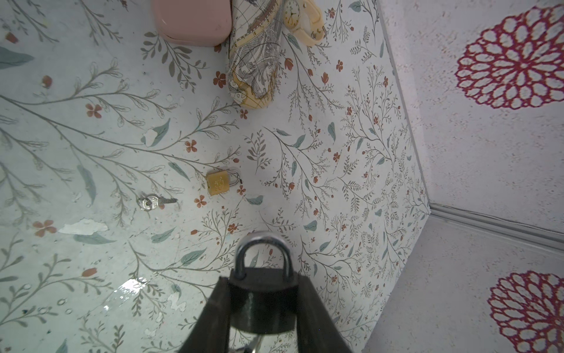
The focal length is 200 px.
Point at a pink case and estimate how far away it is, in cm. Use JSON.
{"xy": [192, 22], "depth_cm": 18.0}
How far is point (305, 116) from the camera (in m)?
0.306
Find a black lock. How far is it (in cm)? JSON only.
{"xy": [263, 289], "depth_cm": 8.0}
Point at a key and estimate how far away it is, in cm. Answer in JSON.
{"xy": [149, 202], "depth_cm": 21.0}
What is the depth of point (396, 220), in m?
0.532
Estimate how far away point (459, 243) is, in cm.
61.7
